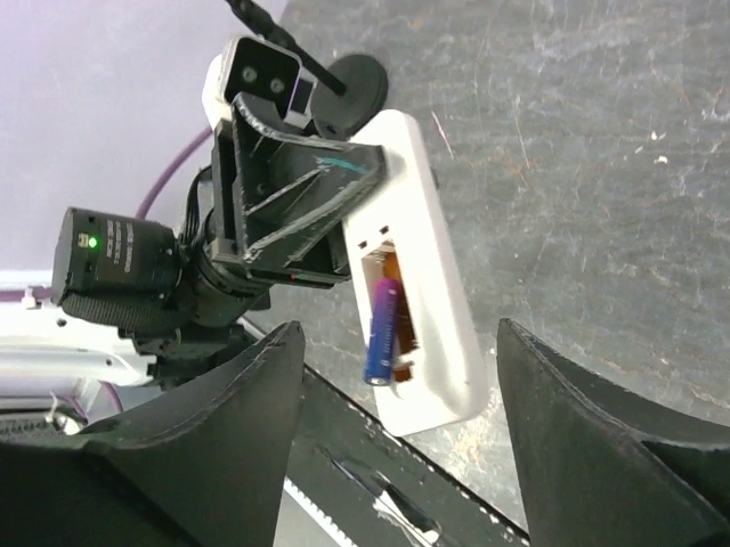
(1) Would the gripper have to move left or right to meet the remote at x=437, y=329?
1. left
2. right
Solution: 2. right
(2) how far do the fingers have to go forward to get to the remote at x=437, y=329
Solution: 1.6 cm
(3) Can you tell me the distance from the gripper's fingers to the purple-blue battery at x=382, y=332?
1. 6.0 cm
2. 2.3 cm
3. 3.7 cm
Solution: 3. 3.7 cm
